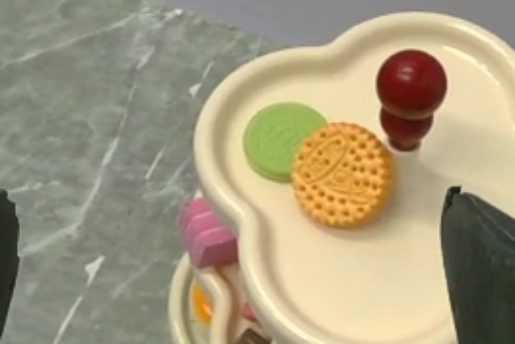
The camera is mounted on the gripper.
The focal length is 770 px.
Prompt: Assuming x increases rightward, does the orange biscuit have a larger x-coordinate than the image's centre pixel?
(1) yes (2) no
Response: (1)

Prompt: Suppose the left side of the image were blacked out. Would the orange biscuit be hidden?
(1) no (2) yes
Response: (1)

